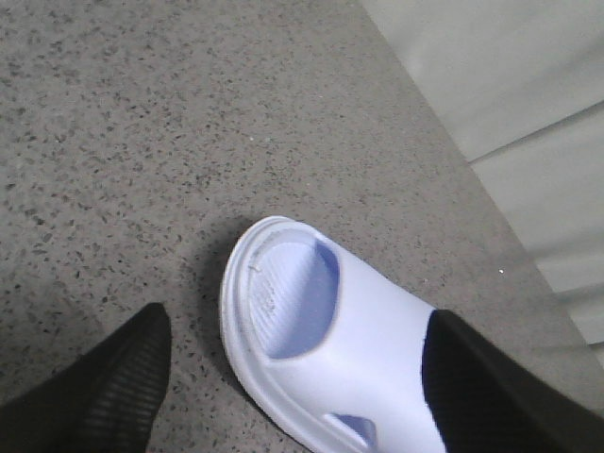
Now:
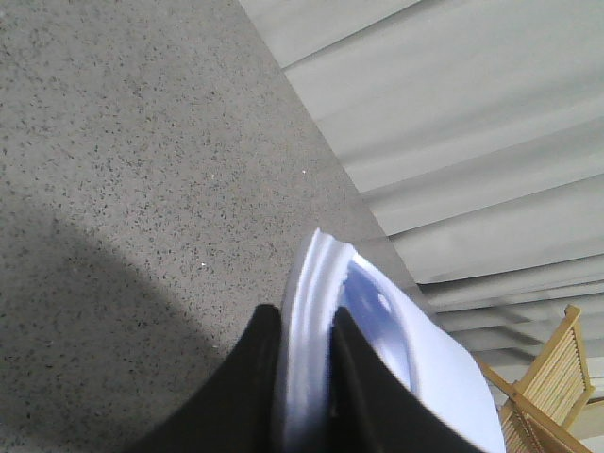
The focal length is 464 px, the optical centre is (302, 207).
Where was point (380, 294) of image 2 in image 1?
moved
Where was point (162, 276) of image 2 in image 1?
hidden
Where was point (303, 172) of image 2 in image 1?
[501, 271]
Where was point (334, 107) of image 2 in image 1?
[528, 200]
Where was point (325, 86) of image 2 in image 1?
[519, 179]
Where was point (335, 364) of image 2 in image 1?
on the gripper
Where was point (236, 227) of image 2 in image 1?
hidden
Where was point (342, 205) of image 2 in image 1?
[540, 308]
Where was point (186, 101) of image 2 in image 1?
[400, 205]
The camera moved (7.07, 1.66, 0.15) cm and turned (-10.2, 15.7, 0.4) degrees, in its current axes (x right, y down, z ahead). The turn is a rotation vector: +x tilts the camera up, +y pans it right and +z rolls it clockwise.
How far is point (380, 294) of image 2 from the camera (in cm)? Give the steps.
Same point in image 1: it moved, so can't triangulate
Depth by eye ≈ 15.0 cm
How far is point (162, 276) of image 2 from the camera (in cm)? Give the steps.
Same point in image 1: hidden, so can't triangulate
Depth by eye ≈ 31.9 cm
